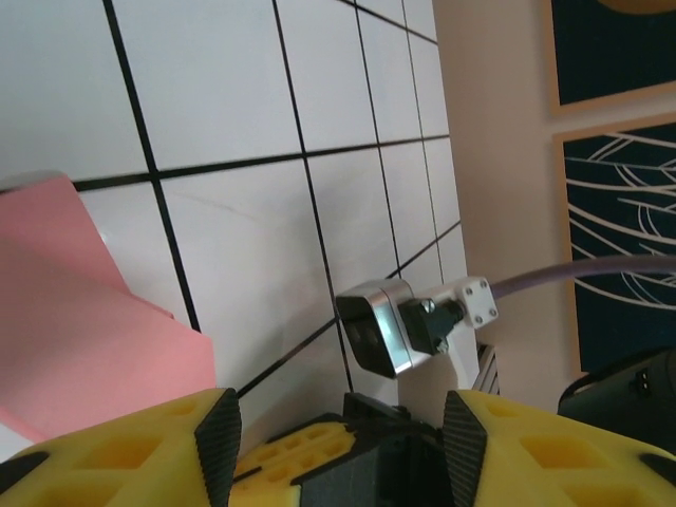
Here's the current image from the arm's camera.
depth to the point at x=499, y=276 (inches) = 22
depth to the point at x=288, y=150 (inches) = 9
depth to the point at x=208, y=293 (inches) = 7
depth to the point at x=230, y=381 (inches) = 7
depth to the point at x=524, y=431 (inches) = 3
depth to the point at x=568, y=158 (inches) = 19
